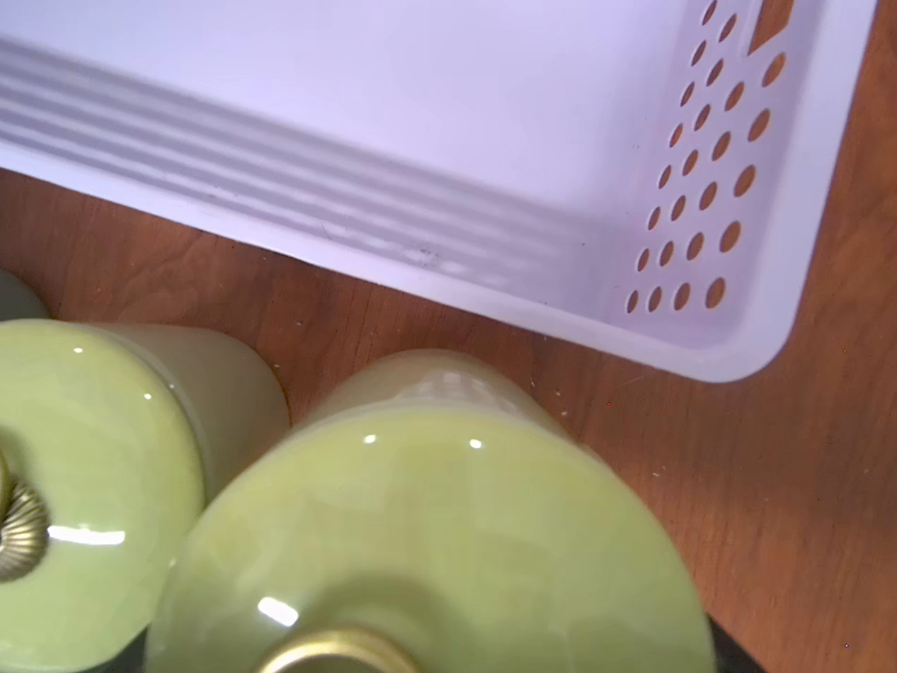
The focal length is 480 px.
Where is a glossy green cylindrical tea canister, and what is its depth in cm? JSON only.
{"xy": [431, 591], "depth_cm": 5.9}
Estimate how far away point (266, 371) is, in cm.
18.6
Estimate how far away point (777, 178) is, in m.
0.118
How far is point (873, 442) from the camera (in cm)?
19.7
